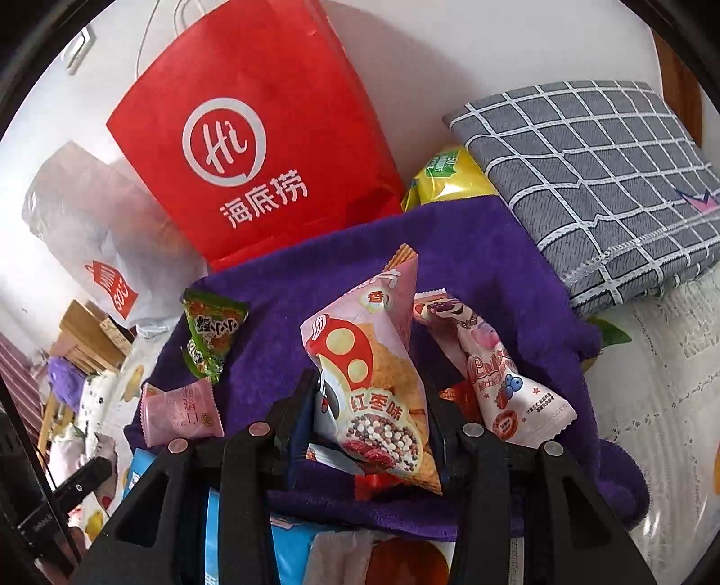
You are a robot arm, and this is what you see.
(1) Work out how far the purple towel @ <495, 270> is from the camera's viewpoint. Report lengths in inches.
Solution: 6.4 inches from the camera.
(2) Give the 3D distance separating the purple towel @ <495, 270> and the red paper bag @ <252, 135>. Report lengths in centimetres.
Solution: Just about 20.4 centimetres.
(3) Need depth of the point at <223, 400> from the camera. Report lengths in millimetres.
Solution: Looks like 197 millimetres.
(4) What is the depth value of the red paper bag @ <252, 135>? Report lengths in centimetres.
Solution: About 17.4 centimetres.
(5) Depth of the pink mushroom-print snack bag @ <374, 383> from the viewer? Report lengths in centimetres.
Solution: That's 8.2 centimetres.
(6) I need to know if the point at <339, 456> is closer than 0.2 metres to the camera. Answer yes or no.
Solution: Yes.
